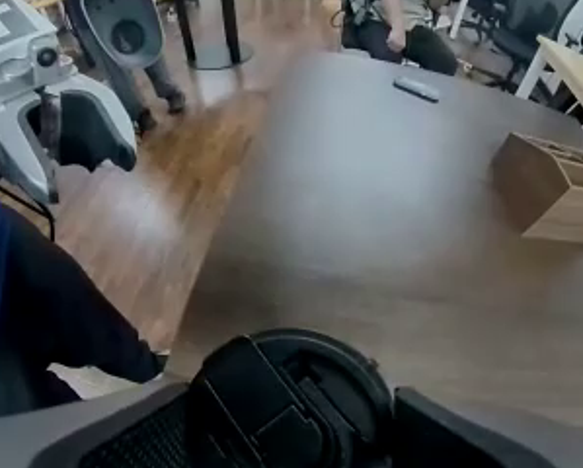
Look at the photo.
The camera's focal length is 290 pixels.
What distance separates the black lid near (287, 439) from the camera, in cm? The black lid near (287, 439) sits about 9.5 centimeters away.
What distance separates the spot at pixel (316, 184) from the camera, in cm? The spot at pixel (316, 184) sits about 42.5 centimeters away.
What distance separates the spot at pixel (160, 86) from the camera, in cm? The spot at pixel (160, 86) sits about 166.0 centimeters away.
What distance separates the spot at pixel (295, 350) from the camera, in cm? The spot at pixel (295, 350) sits about 11.1 centimeters away.
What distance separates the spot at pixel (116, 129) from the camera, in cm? The spot at pixel (116, 129) sits about 21.8 centimeters away.
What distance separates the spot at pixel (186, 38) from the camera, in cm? The spot at pixel (186, 38) sits about 196.3 centimeters away.
